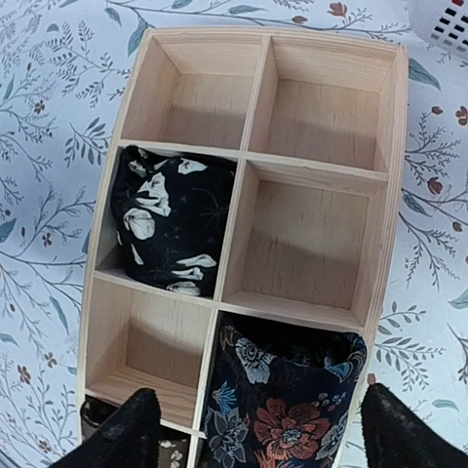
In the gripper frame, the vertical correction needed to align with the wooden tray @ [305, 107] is 73 mm up.
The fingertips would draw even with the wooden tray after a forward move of 163 mm.
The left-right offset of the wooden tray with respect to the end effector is 33 mm right.
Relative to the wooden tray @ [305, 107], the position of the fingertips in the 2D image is lower.
